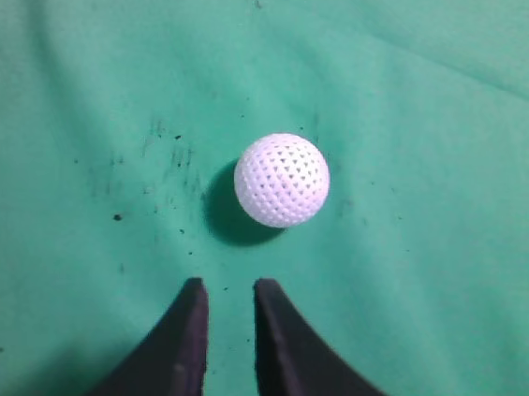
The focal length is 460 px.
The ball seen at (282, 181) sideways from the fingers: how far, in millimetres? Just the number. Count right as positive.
23
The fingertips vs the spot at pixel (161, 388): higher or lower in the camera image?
higher
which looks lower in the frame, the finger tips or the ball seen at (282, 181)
the finger tips
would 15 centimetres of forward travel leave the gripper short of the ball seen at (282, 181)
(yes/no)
no
